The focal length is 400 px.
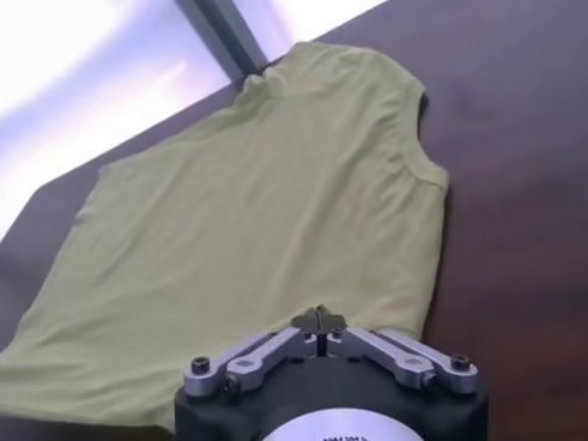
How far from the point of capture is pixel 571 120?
30.8 centimetres

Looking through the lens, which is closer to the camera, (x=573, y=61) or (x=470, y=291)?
(x=470, y=291)

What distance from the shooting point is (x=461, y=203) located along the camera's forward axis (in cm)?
31.3

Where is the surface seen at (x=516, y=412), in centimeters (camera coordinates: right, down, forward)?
(11.8, 10.2, 20.4)

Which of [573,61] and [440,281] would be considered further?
[573,61]

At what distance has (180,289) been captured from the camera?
1.330ft

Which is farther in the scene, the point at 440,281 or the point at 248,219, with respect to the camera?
the point at 248,219

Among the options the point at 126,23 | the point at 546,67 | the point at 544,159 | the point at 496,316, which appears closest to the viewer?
the point at 496,316

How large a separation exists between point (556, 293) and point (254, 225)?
265 millimetres

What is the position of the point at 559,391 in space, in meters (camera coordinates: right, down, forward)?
(0.140, 0.090, 0.202)

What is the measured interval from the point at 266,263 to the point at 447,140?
0.20 meters

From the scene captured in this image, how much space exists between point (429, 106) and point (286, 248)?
20.6 centimetres

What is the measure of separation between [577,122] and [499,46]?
14.5 centimetres

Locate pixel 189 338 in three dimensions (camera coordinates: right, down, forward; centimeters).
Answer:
(-9.5, 10.7, 35.8)

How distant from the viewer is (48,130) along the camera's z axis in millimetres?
839

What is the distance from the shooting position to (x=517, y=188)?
0.30 m

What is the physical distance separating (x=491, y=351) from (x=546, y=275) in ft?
0.21

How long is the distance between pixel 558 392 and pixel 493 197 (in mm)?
149

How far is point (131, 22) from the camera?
0.68 metres

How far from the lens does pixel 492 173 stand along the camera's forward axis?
316 millimetres

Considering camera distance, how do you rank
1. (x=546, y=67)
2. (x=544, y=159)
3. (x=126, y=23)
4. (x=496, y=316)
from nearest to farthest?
(x=496, y=316) → (x=544, y=159) → (x=546, y=67) → (x=126, y=23)

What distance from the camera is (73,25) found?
0.68 metres

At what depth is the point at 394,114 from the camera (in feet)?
1.31
